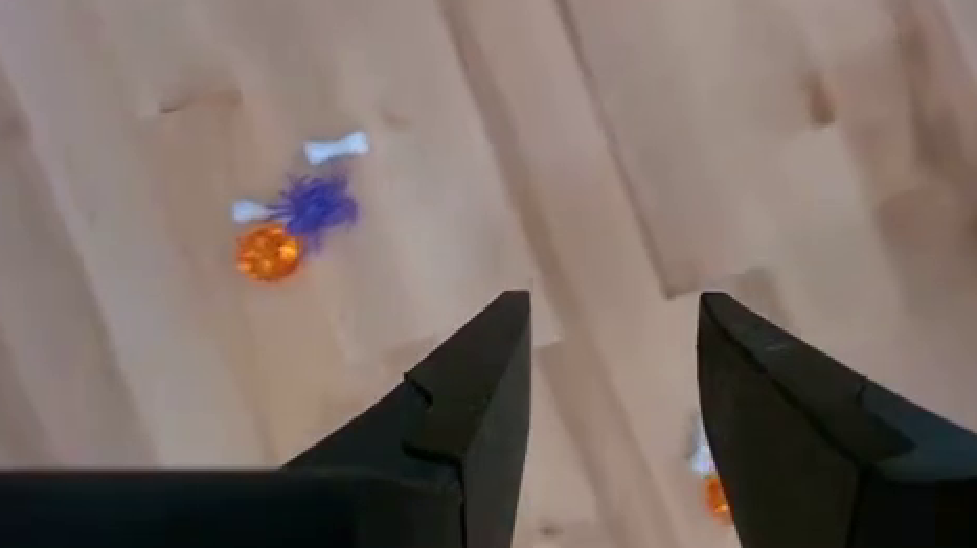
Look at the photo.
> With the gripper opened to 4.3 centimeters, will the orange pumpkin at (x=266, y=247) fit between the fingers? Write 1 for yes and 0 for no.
1
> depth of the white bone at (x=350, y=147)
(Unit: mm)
Approximately 271 millimeters.
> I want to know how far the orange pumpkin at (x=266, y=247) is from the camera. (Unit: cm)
Approximately 27.0 centimeters.
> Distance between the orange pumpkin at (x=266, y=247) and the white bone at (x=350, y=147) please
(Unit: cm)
Approximately 5.2 centimeters.
